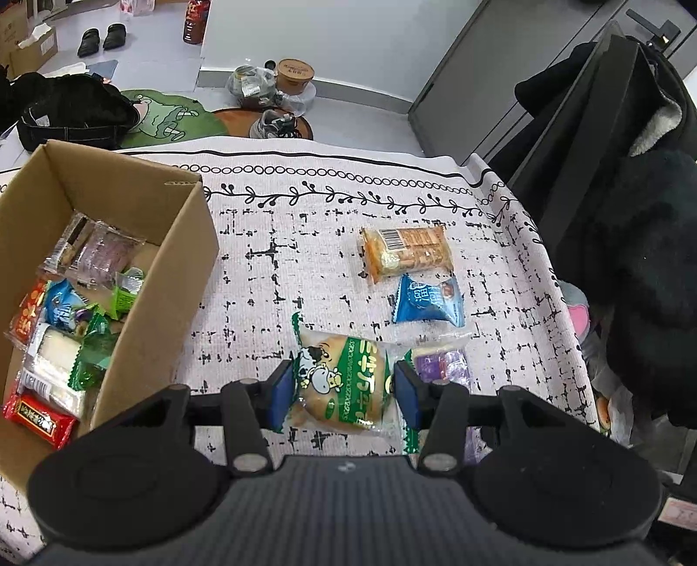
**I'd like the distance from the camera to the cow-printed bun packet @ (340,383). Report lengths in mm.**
136 mm

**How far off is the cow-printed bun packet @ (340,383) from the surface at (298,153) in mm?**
272 mm

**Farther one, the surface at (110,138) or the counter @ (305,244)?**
The surface at (110,138)

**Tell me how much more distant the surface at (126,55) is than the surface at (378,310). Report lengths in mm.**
647 mm

